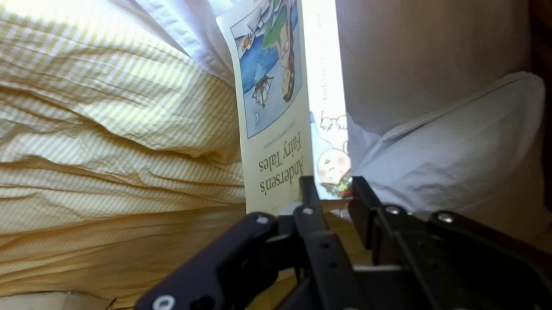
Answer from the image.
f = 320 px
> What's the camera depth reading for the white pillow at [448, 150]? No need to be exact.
about 0.53 meters
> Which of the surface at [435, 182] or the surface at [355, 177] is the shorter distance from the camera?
the surface at [355, 177]
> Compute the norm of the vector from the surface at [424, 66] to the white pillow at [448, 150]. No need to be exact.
about 0.16 meters
